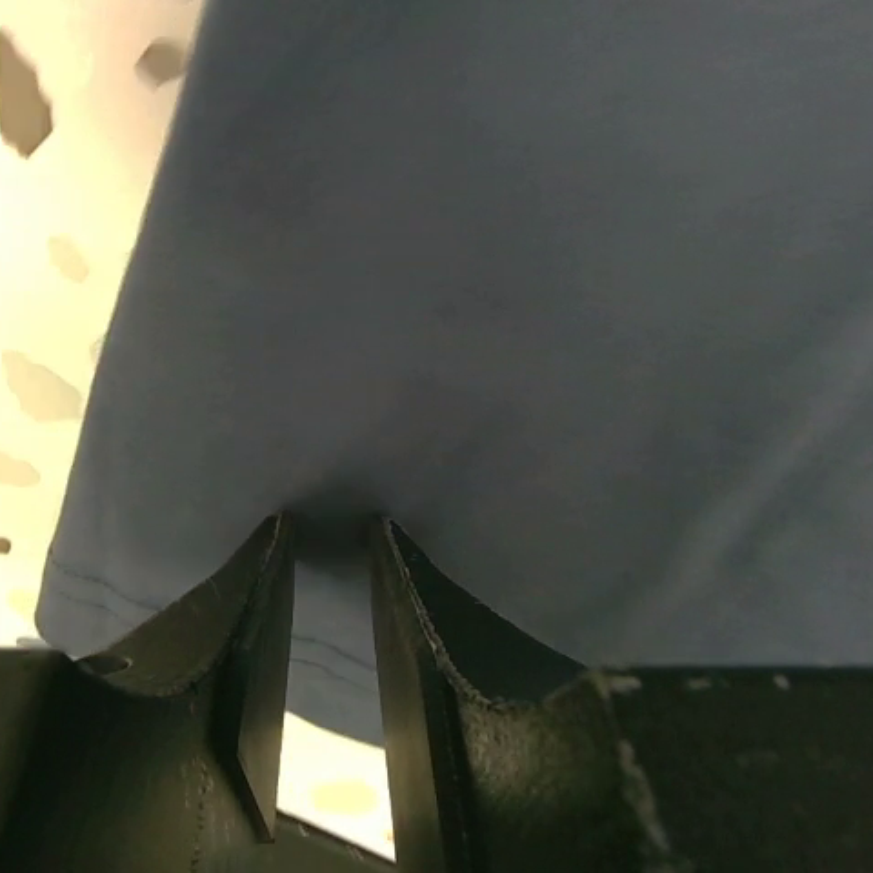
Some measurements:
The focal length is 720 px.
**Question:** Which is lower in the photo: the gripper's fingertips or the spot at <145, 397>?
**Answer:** the gripper's fingertips

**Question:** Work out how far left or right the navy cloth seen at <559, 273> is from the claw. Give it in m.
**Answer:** right: 0.039 metres

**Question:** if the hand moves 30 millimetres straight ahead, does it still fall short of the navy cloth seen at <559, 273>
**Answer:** no

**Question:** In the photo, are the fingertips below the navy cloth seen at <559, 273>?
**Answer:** yes

